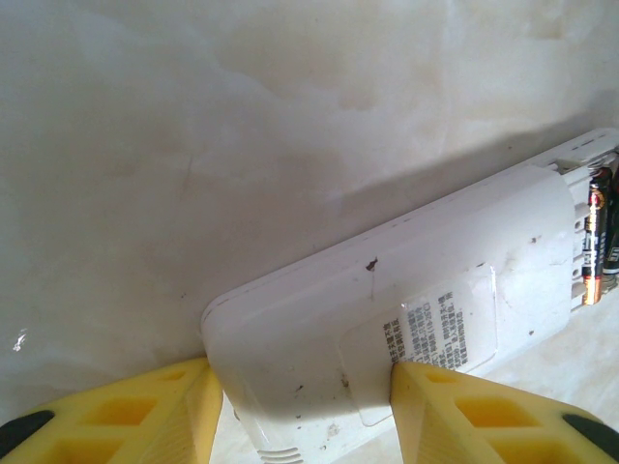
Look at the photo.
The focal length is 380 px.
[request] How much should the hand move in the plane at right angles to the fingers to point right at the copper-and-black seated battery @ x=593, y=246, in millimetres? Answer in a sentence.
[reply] To line the gripper up with the copper-and-black seated battery @ x=593, y=246, it should move 79mm right and 24mm up.
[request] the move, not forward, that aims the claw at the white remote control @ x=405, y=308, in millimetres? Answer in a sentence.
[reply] Relative to where the gripper currently aims, the white remote control @ x=405, y=308 lies 22mm right and 20mm up.
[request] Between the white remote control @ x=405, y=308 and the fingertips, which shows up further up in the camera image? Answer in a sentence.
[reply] The white remote control @ x=405, y=308 is further up in the camera image.
